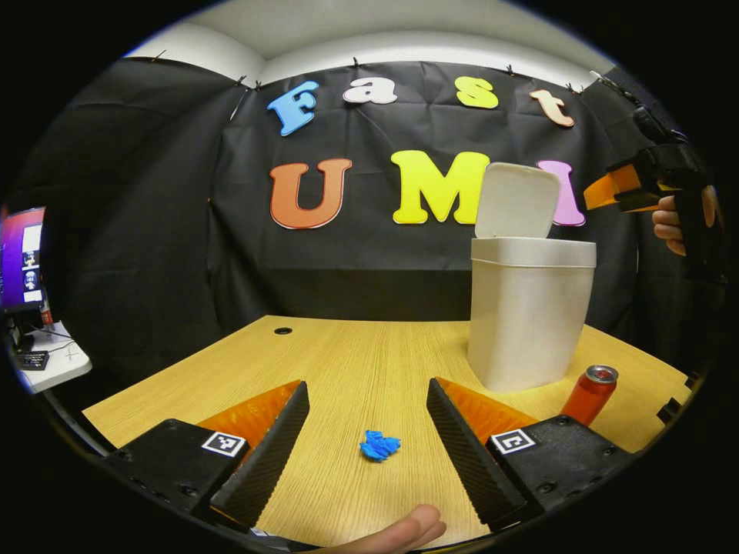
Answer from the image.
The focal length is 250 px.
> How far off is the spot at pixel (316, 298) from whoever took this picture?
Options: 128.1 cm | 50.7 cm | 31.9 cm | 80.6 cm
80.6 cm
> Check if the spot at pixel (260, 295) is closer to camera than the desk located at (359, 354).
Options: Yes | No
No
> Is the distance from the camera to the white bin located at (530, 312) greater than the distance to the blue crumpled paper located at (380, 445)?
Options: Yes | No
Yes
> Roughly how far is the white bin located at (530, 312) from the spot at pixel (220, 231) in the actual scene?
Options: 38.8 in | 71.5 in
38.8 in
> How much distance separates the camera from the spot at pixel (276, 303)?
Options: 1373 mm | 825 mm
825 mm
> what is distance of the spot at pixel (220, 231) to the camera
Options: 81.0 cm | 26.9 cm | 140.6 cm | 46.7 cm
81.0 cm
